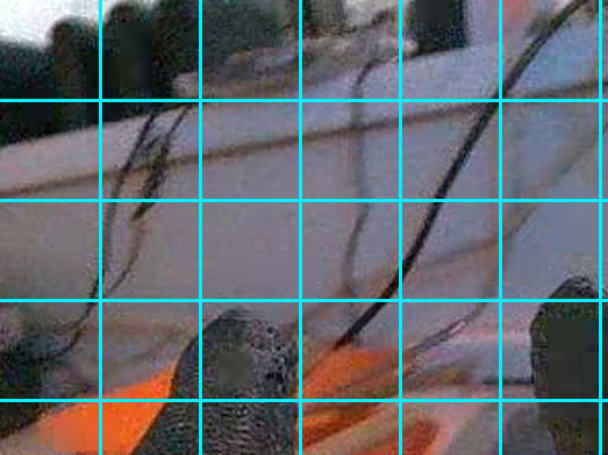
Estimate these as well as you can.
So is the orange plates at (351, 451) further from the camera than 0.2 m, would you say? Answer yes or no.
yes
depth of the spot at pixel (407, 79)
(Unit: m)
~0.559 m
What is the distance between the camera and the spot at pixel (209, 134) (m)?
~0.626 m
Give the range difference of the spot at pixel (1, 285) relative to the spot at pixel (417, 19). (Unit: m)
~0.114 m
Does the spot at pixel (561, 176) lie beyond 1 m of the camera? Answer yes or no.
no
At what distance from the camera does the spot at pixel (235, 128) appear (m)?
~0.615 m
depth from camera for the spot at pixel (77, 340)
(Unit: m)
~0.701 m
